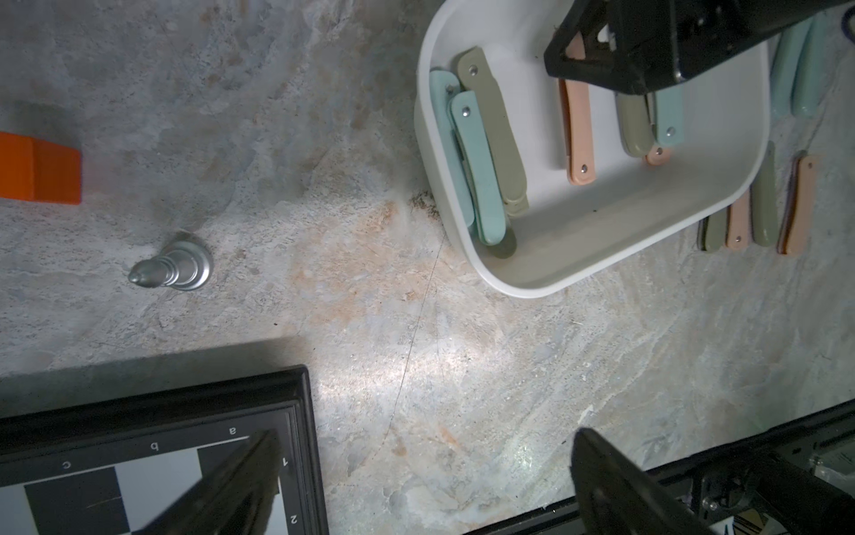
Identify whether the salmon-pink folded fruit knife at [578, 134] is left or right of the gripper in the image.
right
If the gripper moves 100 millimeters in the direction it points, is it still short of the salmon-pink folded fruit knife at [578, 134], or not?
yes
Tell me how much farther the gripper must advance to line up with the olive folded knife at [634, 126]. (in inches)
about 8.0 inches
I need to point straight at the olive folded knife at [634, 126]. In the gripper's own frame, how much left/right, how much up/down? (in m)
right: 0.173 meters, up: 0.077 meters
